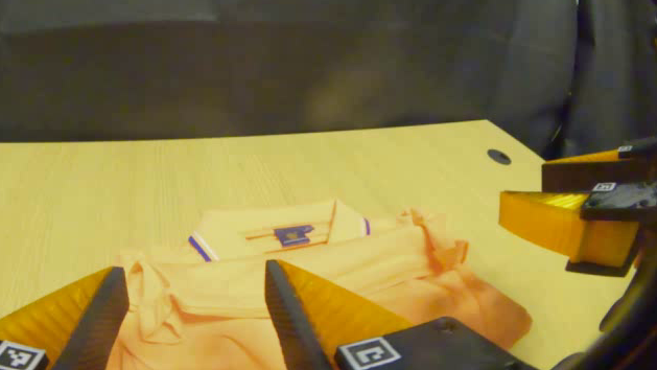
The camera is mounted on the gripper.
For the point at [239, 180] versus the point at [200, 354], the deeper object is the point at [239, 180].
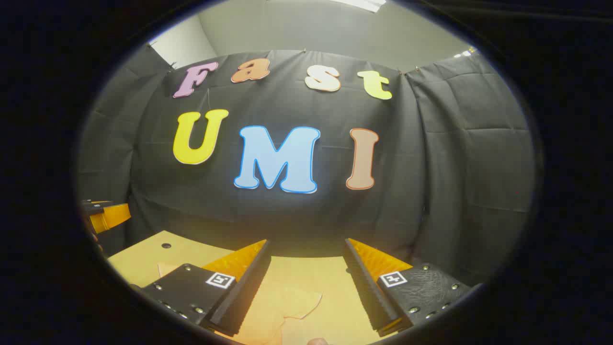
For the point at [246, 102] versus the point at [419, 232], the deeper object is the point at [419, 232].
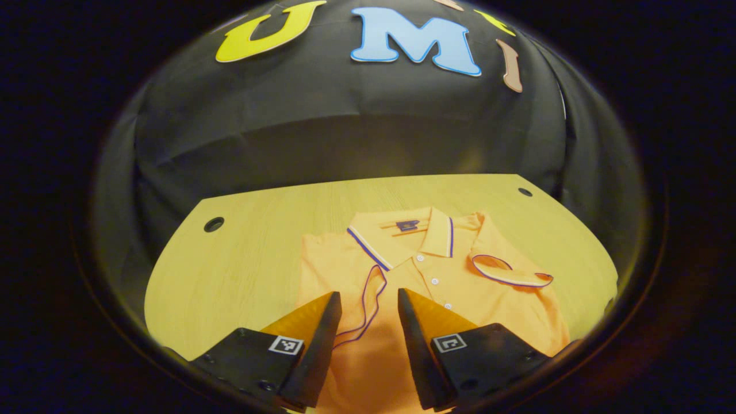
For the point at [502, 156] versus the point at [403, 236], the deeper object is the point at [502, 156].
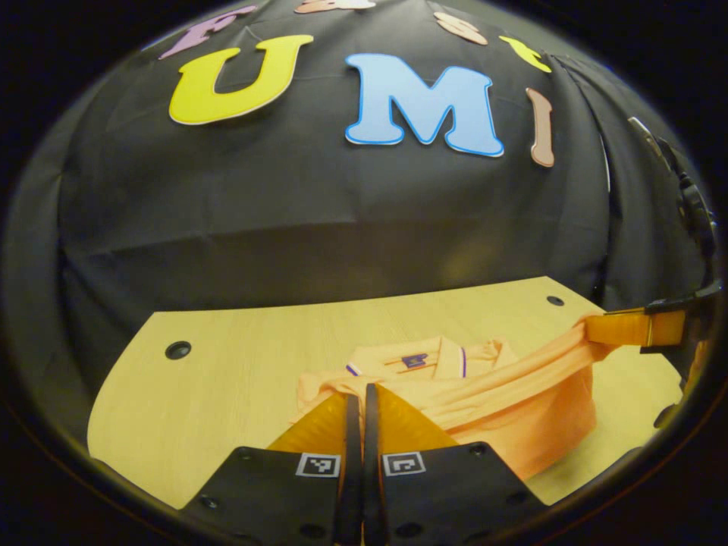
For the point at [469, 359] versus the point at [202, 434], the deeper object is the point at [469, 359].
